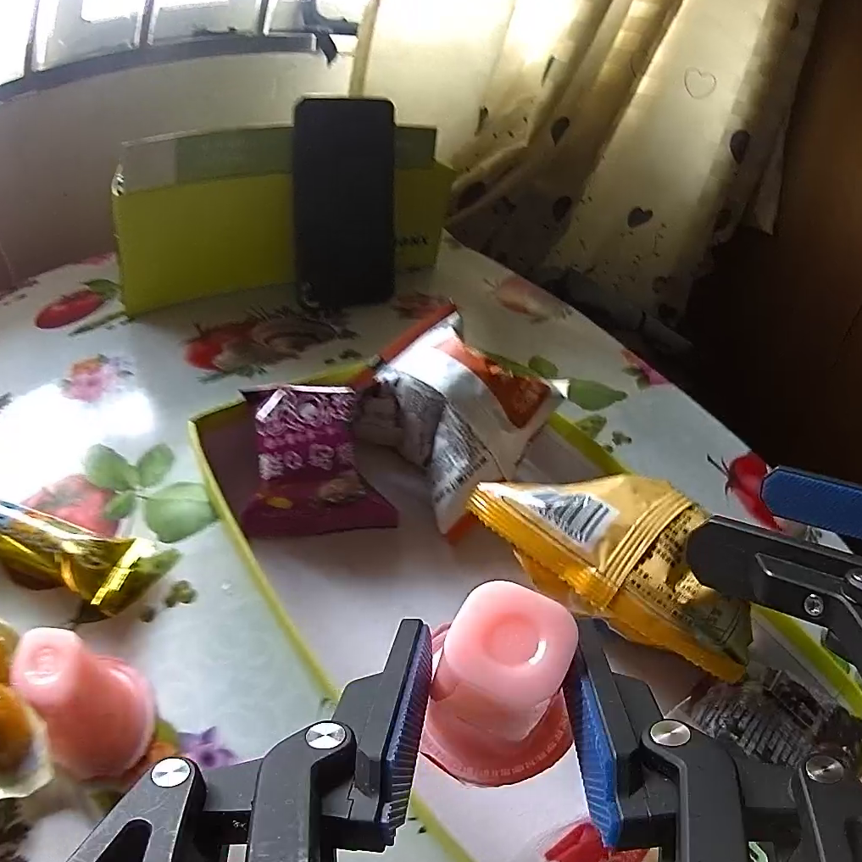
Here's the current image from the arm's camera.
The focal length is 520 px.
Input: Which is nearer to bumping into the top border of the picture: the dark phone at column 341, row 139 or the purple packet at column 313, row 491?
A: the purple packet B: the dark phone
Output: B
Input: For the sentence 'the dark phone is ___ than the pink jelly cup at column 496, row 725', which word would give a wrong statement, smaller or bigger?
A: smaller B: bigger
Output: A
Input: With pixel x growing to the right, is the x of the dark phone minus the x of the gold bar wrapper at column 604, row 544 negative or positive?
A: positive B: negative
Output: B
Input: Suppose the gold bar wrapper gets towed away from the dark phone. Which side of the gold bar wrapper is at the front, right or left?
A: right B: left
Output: A
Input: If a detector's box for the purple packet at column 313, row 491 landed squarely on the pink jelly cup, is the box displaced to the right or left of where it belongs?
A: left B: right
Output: B
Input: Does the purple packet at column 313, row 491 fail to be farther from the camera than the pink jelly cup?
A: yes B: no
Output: B
